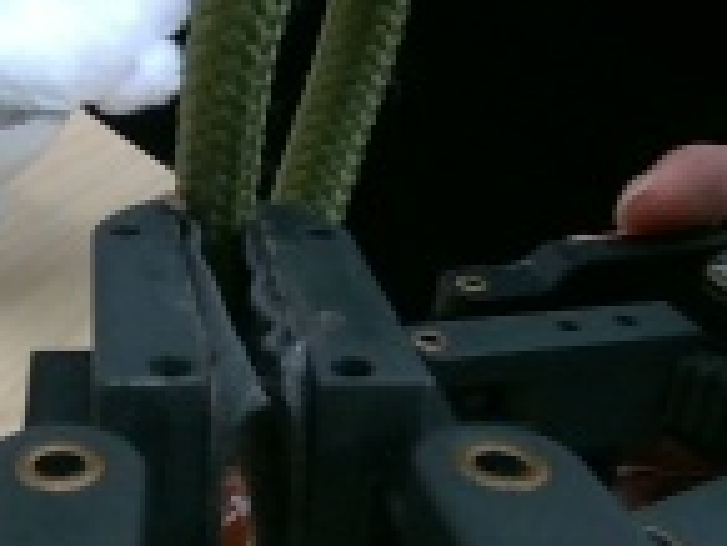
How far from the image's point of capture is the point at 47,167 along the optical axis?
432mm

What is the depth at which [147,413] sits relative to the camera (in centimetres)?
7.7

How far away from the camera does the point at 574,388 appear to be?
6.91 inches

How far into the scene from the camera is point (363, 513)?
7.6 cm

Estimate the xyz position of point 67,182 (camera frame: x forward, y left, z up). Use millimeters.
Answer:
(433, 121, 37)

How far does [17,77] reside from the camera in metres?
0.293

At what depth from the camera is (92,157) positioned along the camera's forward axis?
18.15 inches

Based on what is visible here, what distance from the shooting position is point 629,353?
0.176 meters

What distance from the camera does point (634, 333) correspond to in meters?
0.178

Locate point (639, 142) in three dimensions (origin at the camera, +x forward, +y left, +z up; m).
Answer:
(1.036, -0.236, 0.117)

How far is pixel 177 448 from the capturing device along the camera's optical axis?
0.078 metres
